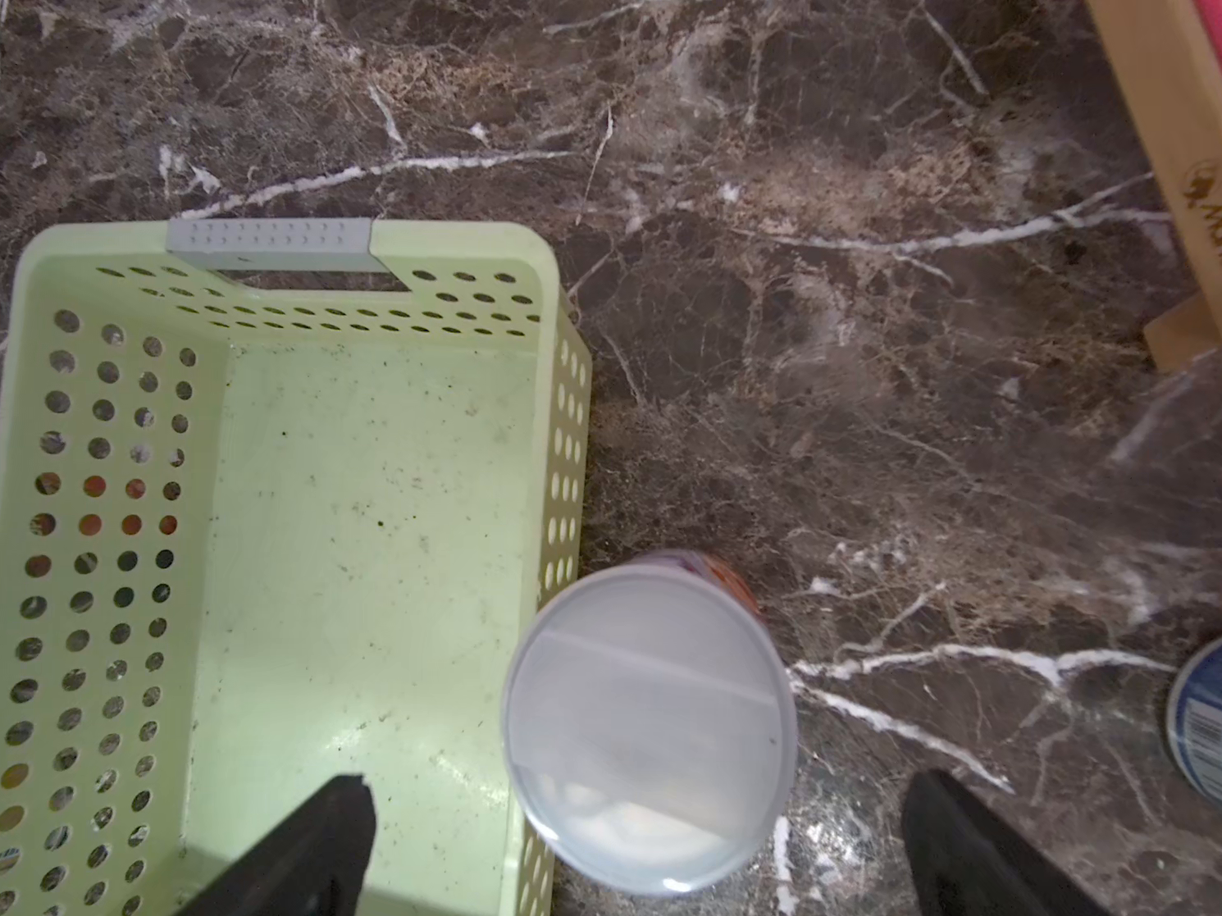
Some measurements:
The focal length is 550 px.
Does the white-lidded can fit in 6 in of space side to side? yes
How much is the distance from the white-lidded can at (651, 725) to the basket at (107, 595)? 9.7 in
Depth to the basket, please. 9.0 in
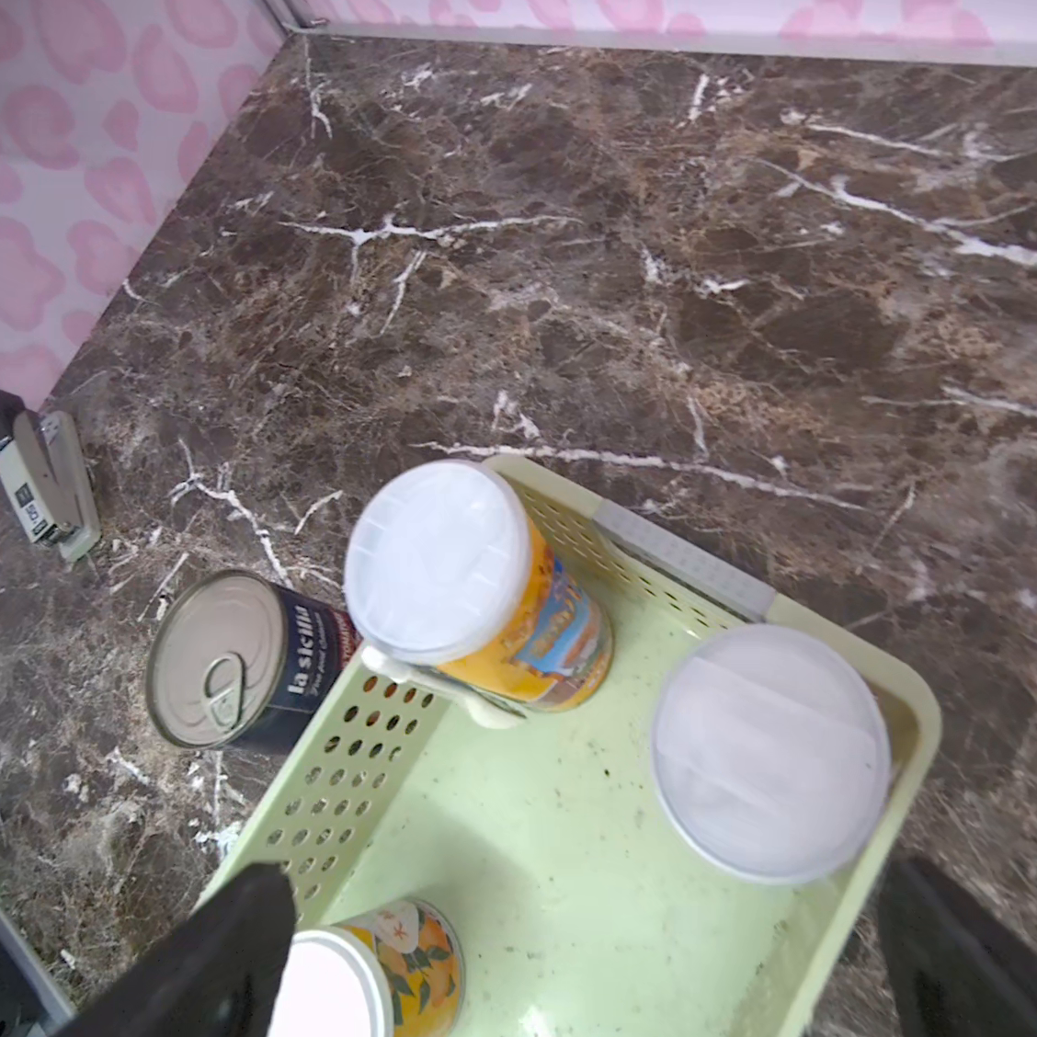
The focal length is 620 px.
Does the red-labelled can fit in 5 in of space side to side? yes
How much is the distance from the stapler at (36, 483) to the red-labelled can at (224, 664)? 13.0 in
Depth to the stapler, please. 18.3 in
